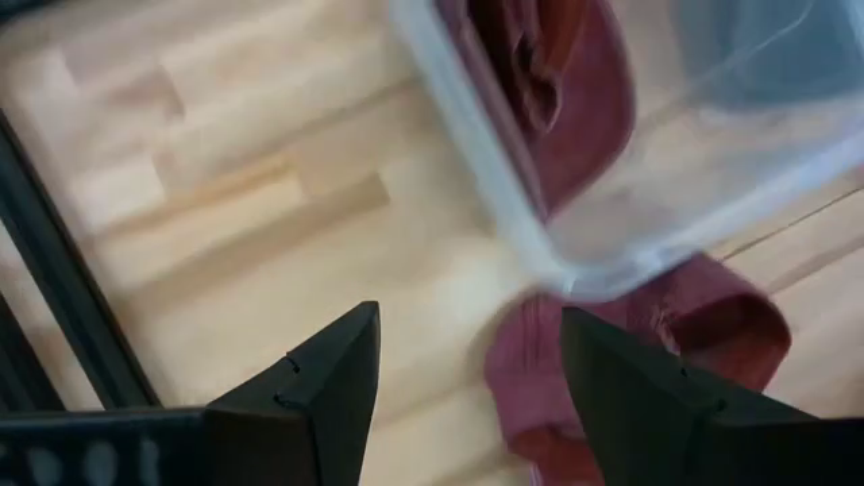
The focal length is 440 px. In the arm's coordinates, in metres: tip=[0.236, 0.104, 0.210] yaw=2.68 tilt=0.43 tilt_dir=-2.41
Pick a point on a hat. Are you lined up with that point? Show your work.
Hat: pixel (697, 312)
Spot straight below the gripper: (403, 287)
Gap right in the picture ≈ 0.195 m
Gap up in the picture ≈ -0.018 m
Picture right, in the arm's axes = (cos(yaw), sin(yaw)) = (cos(2.68), sin(2.68)) = (-0.895, 0.445)
Picture up, in the arm's axes = (-sin(yaw), cos(yaw)) = (-0.445, -0.895)
Move = gap right × picture right + gap up × picture up = 0.195 × (-0.895, 0.445) + (-0.018) × (-0.445, -0.895) = (-0.167, 0.103) m
Target = tip + move = (0.236, 0.104) + (-0.167, 0.103) = (0.069, 0.207) m
Length of the move = √((-0.167)² + 0.103²) = 0.196 m
Lined up (within 0.02 m)? 0.196 ≥ 0.02, so no
